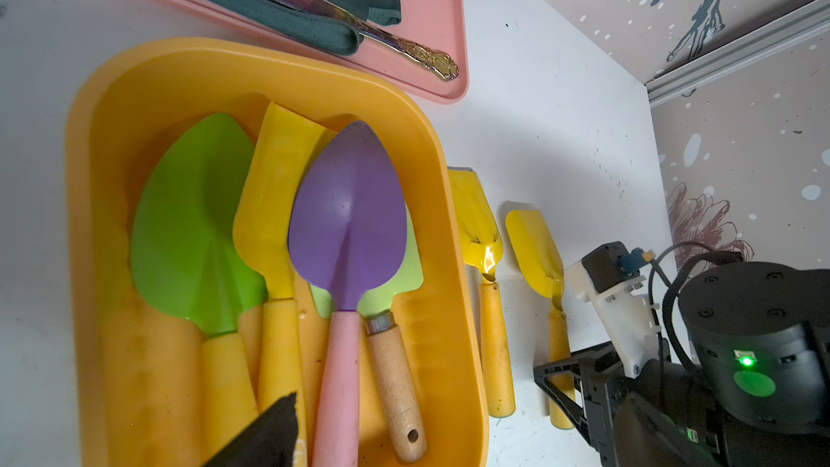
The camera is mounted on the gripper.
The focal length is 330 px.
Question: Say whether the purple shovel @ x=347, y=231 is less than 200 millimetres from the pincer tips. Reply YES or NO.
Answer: YES

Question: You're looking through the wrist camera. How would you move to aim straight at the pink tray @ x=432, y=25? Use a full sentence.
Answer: You point straight at the pink tray after moving 27 millimetres left and 106 millimetres up.

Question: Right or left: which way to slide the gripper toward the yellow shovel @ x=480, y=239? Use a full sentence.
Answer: In this image, the yellow shovel @ x=480, y=239 sits on the gripper's right.

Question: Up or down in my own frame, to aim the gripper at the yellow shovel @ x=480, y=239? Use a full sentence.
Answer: To aim directly at the yellow shovel @ x=480, y=239, the end effector must shift, in its own frame, down.

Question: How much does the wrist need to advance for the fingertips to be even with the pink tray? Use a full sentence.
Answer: Ignoring sideways offset, the pink tray is ahead of the fingertips along the approach axis by 296 millimetres.

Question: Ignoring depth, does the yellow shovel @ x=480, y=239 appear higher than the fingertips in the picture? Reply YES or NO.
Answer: YES.

